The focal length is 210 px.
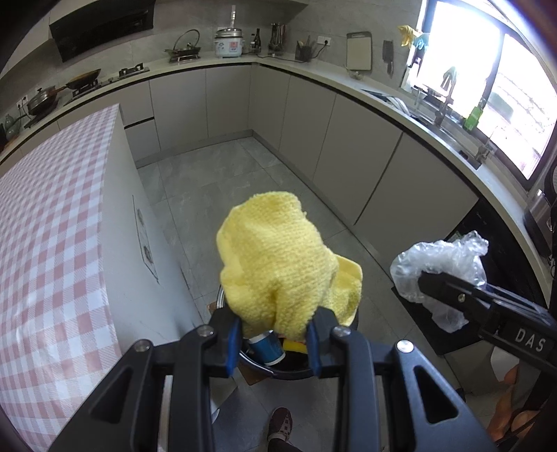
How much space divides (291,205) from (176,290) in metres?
0.520

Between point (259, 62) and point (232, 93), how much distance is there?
36.1cm

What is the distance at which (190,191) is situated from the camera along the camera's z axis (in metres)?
1.427

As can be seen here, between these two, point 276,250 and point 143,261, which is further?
point 143,261

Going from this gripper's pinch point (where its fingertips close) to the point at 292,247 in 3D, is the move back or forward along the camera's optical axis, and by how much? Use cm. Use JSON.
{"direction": "back", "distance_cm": 3.3}

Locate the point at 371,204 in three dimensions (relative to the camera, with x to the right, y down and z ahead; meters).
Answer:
(0.551, -0.180, 1.081)

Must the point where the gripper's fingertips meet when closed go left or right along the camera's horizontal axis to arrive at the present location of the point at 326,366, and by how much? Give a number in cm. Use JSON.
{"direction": "right", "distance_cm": 2.0}

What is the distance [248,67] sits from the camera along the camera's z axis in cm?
133.8

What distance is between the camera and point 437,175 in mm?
666

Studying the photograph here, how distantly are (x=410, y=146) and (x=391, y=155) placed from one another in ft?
0.391

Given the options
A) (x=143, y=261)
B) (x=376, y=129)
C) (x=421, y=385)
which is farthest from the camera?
(x=376, y=129)

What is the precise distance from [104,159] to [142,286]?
0.188 m

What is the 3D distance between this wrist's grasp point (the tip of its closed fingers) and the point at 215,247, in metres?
1.098

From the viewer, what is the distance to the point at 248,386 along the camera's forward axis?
767 mm

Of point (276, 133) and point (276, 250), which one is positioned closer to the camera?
point (276, 250)

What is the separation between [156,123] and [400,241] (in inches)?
74.16

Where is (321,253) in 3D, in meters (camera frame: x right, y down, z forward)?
(0.024, 0.008, 0.101)

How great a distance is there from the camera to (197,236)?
1208 millimetres

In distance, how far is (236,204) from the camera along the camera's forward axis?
4.565ft

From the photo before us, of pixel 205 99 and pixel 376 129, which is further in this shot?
pixel 205 99

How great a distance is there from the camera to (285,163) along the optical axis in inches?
66.50

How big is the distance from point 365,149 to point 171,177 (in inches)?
54.31

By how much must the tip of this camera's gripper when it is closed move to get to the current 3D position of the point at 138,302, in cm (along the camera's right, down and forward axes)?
(-14.4, 3.6, 5.9)

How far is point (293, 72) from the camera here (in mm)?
1104

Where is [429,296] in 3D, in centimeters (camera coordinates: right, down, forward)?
(10.8, 4.1, 11.2)

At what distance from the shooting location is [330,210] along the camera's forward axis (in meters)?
1.446

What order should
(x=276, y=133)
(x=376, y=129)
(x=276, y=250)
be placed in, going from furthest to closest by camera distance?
1. (x=276, y=133)
2. (x=376, y=129)
3. (x=276, y=250)
